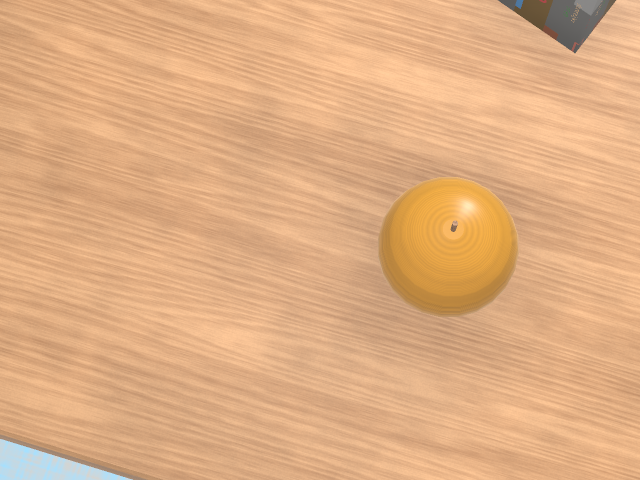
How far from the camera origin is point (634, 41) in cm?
78.7

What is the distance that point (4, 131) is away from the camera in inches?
30.45

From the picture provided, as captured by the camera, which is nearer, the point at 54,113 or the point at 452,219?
the point at 452,219

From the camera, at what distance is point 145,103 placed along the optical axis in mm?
777

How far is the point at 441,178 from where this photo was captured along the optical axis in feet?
2.357

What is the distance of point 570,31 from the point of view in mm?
767

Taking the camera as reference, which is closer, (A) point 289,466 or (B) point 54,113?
(A) point 289,466

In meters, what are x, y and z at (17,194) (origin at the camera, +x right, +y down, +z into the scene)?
(-0.151, -0.023, 0.764)

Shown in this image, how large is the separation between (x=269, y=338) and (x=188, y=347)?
1.56 inches

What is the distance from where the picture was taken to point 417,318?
0.747 meters

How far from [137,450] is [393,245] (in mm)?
157

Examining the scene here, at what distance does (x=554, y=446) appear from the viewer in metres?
0.730

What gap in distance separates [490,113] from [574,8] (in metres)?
0.069

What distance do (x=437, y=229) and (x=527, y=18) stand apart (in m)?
0.151

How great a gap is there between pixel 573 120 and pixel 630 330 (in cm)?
11.1

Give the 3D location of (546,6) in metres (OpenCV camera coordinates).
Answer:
(0.113, -0.116, 0.761)

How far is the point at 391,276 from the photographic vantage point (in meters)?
0.713

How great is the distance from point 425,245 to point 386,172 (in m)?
0.082

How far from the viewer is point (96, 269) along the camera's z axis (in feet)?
2.474

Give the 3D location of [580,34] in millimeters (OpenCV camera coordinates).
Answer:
(130, -102, 762)
